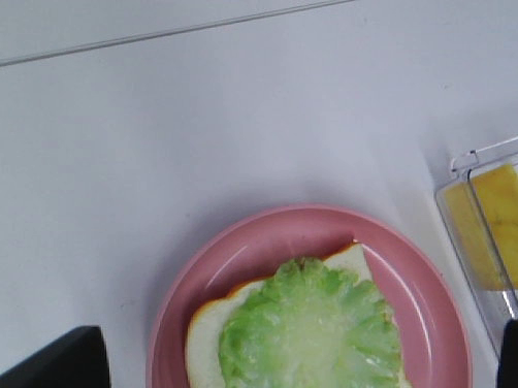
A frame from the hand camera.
How far does the hand have to reach forward to get level with the lettuce? -> ~0.163 m
